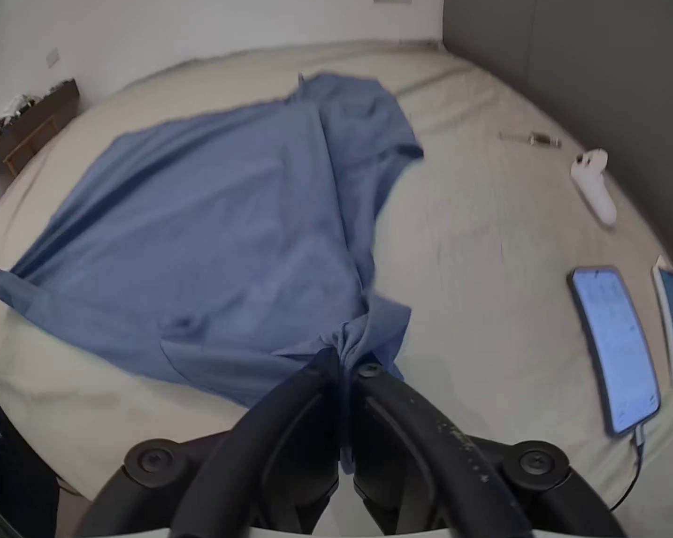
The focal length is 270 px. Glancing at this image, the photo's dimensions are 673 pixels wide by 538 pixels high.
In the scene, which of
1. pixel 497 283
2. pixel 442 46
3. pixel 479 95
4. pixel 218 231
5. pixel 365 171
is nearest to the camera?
pixel 497 283

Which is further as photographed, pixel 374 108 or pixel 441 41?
pixel 441 41

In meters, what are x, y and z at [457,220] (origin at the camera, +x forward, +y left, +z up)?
(0.242, -0.120, 0.046)

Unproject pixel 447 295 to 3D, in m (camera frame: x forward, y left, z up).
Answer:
(0.200, -0.088, -0.023)

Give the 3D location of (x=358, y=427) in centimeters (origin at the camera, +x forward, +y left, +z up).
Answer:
(8.5, -0.7, -5.7)

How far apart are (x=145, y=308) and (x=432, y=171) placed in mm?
338

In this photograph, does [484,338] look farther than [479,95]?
No

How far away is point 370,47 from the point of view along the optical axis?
80.9 cm

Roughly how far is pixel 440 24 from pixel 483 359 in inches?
55.93

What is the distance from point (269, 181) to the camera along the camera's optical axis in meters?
0.288

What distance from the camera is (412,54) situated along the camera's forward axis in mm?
710

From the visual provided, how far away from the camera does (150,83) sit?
34.62 inches

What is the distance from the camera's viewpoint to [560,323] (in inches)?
6.83

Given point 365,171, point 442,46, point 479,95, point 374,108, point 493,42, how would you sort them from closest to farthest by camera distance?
point 365,171, point 374,108, point 479,95, point 493,42, point 442,46

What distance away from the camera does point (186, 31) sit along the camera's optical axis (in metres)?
0.824

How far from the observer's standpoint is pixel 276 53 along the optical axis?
0.831 m

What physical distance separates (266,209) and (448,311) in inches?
7.78

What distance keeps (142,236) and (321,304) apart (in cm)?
22.5

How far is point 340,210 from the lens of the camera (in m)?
0.256

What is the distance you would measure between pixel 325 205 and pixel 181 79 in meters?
1.065

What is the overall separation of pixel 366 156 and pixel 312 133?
90 millimetres

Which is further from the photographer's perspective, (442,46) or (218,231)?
(442,46)

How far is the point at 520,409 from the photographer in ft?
0.471
